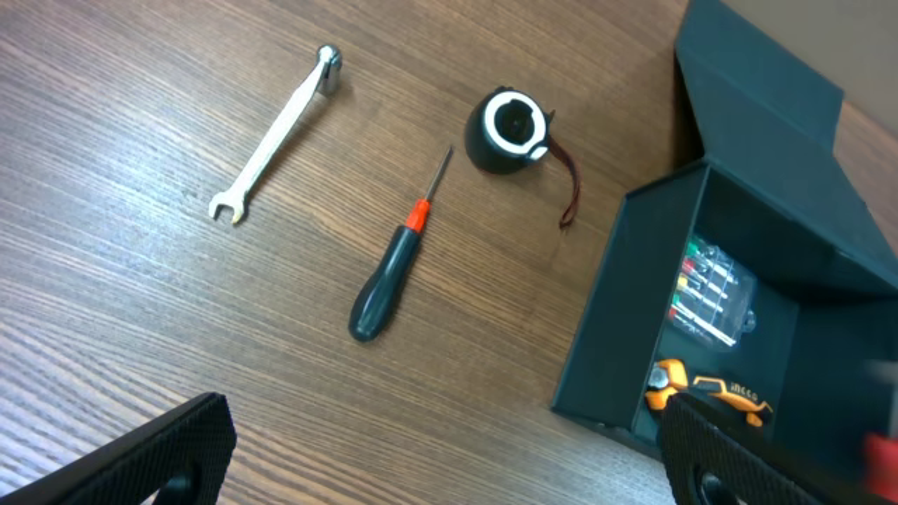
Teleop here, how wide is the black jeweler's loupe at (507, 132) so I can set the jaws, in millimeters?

58 mm.

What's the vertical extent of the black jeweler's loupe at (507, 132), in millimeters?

35 mm.

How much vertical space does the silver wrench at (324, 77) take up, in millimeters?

32 mm.

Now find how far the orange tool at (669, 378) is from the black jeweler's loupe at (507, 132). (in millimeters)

210 mm.

